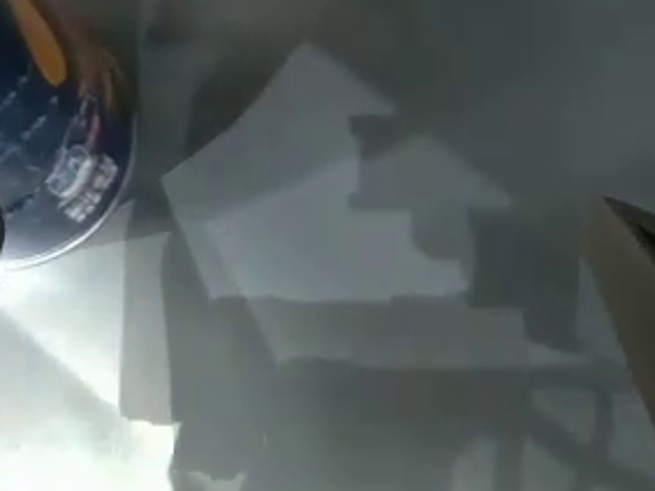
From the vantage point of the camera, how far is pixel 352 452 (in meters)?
0.197

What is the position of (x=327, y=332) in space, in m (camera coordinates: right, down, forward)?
(-0.001, 0.023, 0.202)

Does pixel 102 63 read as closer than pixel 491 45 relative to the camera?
Yes

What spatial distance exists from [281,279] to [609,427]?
0.093 meters

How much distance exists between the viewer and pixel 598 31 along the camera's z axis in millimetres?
225

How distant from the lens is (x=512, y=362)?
20.5 cm

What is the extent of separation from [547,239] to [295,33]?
0.091 meters

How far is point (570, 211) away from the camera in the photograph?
0.214 meters

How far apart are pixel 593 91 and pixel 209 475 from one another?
0.150m

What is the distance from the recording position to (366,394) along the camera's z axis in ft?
0.657

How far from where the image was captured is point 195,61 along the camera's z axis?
0.700ft

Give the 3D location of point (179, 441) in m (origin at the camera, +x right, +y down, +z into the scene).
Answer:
(-0.039, 0.051, 0.194)

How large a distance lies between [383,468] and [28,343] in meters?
0.099

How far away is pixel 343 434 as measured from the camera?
19.8 centimetres

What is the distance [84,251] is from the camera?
0.201 metres

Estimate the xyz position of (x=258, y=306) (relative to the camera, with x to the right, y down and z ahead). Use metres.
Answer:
(-0.019, 0.017, 0.202)

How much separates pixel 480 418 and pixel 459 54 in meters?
0.101

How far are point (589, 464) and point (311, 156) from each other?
0.356 feet

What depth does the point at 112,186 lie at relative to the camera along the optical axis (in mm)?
193
